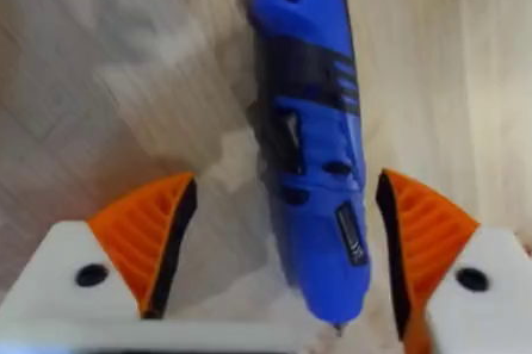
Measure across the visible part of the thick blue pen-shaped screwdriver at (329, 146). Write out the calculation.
True size: about 4.0 cm
Opposite edges: (277, 155), (360, 142)
Apparent size = sqrt((360 - 277)^2 + (155 - 142)^2) = 84 px
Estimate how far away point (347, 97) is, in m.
0.20
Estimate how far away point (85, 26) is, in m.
0.15
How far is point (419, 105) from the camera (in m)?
0.31
